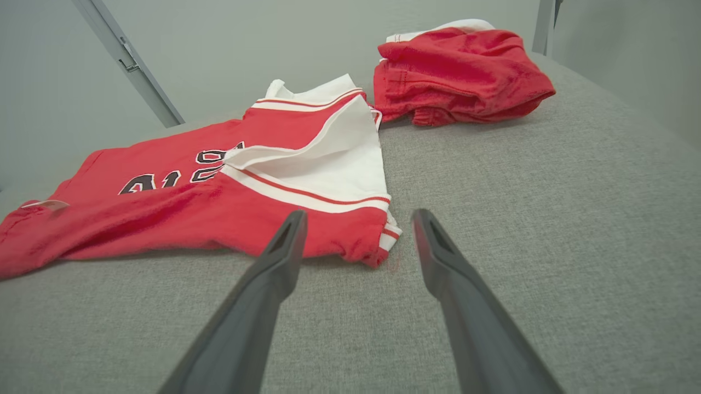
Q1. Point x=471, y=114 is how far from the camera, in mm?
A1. Close to 232 millimetres.

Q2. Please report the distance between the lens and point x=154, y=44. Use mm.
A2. About 625 millimetres from the camera.

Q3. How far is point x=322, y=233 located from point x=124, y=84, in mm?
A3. About 833 millimetres apart.

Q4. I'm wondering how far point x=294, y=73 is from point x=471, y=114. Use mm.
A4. Best guess: 541 millimetres.

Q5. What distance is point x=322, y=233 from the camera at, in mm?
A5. Its depth is about 168 millimetres.

